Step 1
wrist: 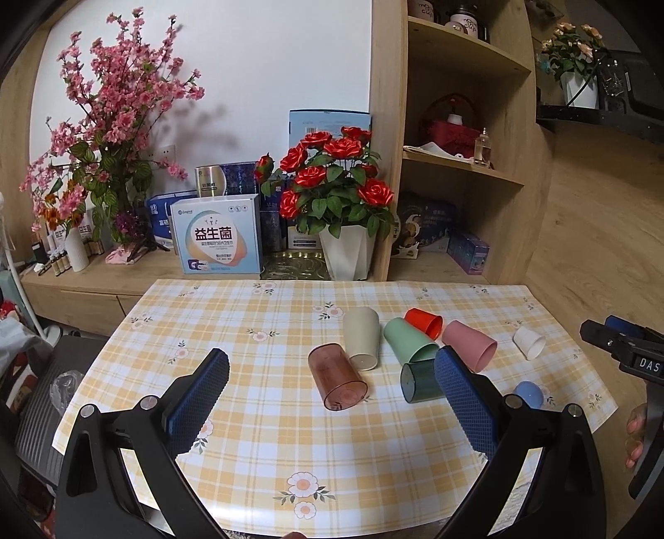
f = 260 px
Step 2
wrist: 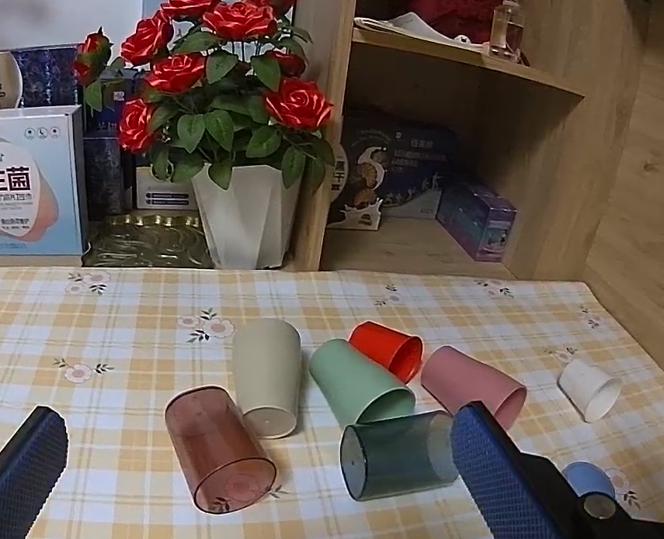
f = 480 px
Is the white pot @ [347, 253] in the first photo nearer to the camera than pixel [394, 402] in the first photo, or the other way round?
Pixel [394, 402] in the first photo.
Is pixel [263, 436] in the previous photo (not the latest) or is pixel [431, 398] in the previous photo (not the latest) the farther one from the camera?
Pixel [431, 398] in the previous photo (not the latest).
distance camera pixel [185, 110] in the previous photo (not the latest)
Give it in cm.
Around 74.1 centimetres.
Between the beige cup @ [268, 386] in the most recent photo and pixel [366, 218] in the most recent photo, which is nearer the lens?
The beige cup @ [268, 386] in the most recent photo.
